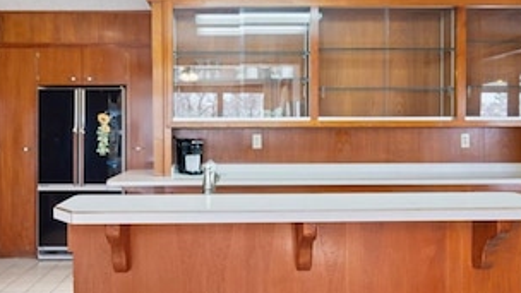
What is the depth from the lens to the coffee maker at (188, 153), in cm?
427.7
